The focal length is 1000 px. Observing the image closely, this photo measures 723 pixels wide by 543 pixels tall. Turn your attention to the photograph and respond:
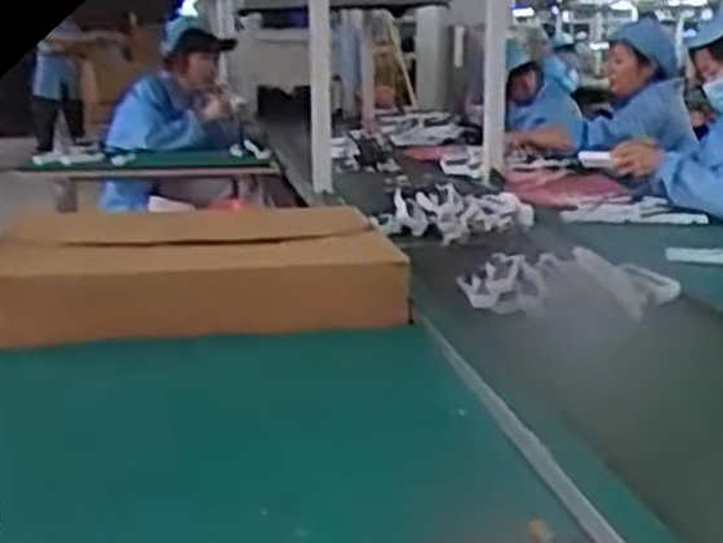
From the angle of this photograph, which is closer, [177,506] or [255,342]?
[177,506]

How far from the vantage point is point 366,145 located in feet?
7.847

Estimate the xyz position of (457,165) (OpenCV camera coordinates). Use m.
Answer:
(0.212, -0.233, 2.191)

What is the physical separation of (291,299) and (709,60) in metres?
1.065

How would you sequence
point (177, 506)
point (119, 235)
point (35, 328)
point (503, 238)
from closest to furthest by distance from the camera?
point (177, 506) → point (35, 328) → point (119, 235) → point (503, 238)

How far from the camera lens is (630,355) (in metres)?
1.357

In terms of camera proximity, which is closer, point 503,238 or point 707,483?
point 707,483

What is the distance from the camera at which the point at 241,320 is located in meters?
1.293

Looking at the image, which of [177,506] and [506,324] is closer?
[177,506]

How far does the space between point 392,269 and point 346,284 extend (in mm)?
68

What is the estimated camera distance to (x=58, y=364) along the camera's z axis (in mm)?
1168

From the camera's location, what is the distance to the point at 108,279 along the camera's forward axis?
1.284m

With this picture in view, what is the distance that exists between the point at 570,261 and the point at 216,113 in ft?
5.359

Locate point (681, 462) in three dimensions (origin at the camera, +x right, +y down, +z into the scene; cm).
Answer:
(42.2, 25.2, 129.8)

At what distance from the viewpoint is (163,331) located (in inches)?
50.70

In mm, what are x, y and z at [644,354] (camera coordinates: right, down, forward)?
(386, 113, 1345)

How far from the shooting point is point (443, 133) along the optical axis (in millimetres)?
2598

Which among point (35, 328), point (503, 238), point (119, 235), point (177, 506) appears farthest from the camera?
point (503, 238)

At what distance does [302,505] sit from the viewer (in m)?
0.890

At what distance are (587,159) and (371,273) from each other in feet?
2.987

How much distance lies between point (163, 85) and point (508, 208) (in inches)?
49.15

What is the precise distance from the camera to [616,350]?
135.6 centimetres

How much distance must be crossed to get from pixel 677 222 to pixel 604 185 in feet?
0.633
